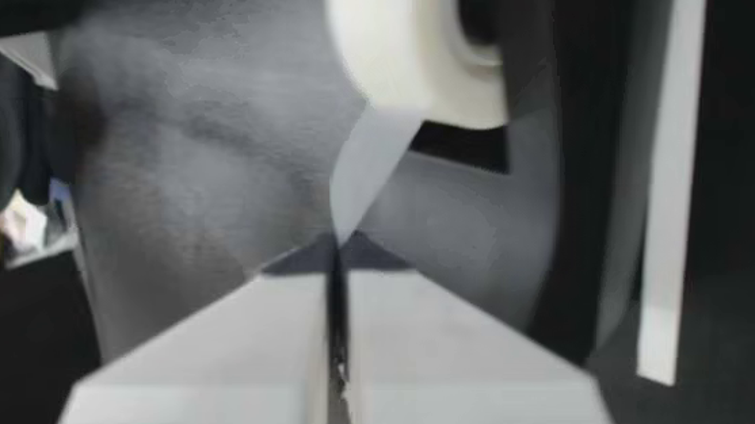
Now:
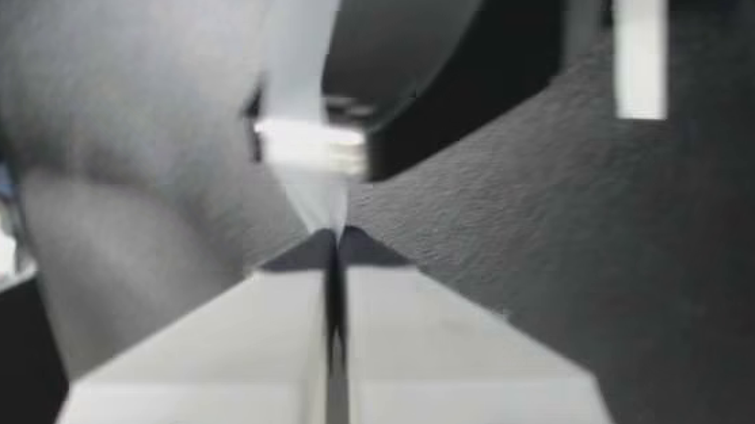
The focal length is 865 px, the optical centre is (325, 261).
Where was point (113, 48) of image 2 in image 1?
[193, 168]
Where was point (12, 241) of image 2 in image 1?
[44, 217]
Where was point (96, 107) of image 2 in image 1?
[170, 210]
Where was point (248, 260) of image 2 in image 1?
hidden
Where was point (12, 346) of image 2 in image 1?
[34, 316]
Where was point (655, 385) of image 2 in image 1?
out of view
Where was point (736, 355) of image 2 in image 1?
out of view
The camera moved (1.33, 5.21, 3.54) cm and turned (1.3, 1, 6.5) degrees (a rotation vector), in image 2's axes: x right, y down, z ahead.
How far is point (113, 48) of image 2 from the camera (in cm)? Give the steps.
Same point in image 1: (193, 168)
Lens distortion: small
Corrected for the turn = (193, 168) rotated by (-1.3, -1, -6.5) degrees = (169, 204)
Shift in y = 204 − 48 = 156 px
Pixels from centre = 204 − 261 = -57 px
Depth = (focal length × move down − pixels from centre × move ahead) / shift = (865 × 5.21 − (-57) × 3.54) / 156 = (4506.65 − (-201.78)) / 156 = 4708.43 / 156 = 30.2 cm
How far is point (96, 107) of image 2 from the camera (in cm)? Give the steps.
Same point in image 1: (170, 210)
Lens distortion: small
Corrected for the turn = (170, 210) rotated by (-1.3, -1, -6.5) degrees = (151, 248)
Shift in y = 248 − 107 = 141 px
Pixels from centre = 248 − 261 = -13 px
Depth = (focal length × move down − pixels from centre × move ahead) / shift = (865 × 5.21 − (-13) × 3.54) / 141 = (4506.65 − (-46.02)) / 141 = 4552.67 / 141 = 32.3 cm
